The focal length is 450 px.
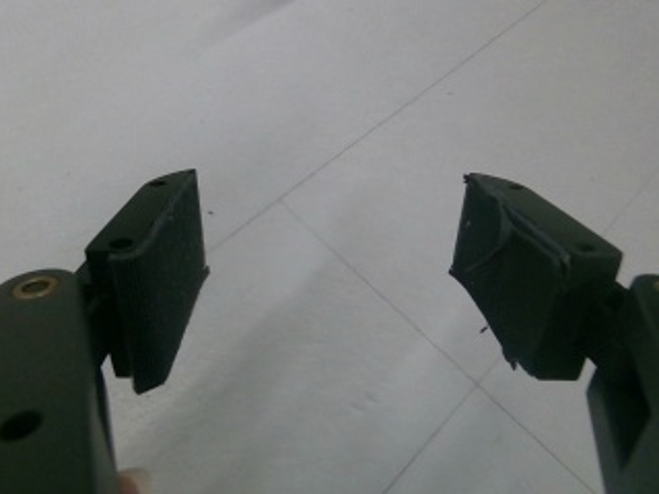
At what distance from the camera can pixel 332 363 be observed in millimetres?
139

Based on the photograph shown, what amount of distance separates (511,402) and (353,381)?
4.8 centimetres

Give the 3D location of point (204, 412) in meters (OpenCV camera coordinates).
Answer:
(-0.037, 0.049, 0.128)

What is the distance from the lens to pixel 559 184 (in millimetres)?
180

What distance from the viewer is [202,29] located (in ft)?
0.694

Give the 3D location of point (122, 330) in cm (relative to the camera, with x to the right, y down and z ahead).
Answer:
(-3.8, 1.5, 8.0)

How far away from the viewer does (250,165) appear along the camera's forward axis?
17.4cm

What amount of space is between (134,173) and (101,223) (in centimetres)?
2.4

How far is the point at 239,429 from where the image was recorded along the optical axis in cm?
12.7

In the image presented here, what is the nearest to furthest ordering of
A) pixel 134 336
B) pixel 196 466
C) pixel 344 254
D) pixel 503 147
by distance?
pixel 134 336 → pixel 196 466 → pixel 344 254 → pixel 503 147

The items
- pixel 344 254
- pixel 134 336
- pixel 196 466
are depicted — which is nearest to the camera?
pixel 134 336

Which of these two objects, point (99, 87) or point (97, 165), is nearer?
point (97, 165)

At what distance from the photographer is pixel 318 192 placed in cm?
17.0

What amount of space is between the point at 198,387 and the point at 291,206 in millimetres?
71

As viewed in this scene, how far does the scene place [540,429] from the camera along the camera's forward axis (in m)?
0.135

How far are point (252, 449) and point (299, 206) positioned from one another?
0.084 metres

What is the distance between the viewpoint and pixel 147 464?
120mm

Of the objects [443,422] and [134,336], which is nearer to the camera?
[134,336]

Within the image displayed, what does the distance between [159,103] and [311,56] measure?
0.073m

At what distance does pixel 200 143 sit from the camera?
6.97 inches

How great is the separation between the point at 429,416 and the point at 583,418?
47 mm

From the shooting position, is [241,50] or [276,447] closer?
[276,447]

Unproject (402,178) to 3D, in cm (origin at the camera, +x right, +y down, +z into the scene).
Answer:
(2.8, -2.7, 17.6)
